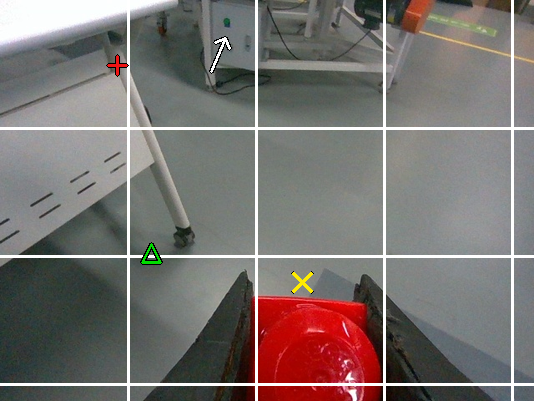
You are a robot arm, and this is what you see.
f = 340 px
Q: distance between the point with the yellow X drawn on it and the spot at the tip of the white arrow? 132.8 centimeters
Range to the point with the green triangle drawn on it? 114.3 centimeters
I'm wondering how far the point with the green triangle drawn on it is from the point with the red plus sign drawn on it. 61.1 centimeters
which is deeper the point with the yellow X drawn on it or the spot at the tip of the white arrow The spot at the tip of the white arrow
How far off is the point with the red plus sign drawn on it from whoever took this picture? 78.2 centimeters
